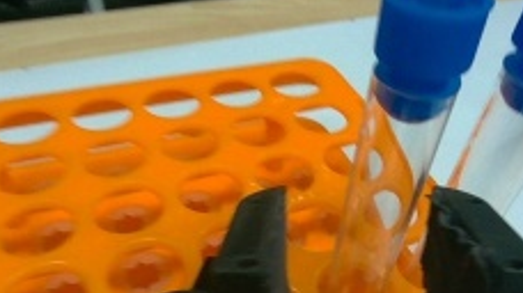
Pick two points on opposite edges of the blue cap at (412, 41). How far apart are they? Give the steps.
Actual size ≈ 1.4 cm
Edge pixels: (380, 29), (470, 62)
Size in pixels = √((470 - 380)² + (62 - 29)²) = 96 px
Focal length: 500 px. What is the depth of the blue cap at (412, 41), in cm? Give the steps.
Distance = focal length × actual size / size in pixels = 500 × 1.4 / 96 = 7.3 cm
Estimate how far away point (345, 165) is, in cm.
16.0
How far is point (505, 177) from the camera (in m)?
0.09
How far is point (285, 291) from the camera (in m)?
0.09
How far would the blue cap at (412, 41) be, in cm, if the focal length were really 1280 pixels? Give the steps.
Distance = focal length × actual size / size in pixels = 1280 × 1.4 / 96 = 18.7 cm
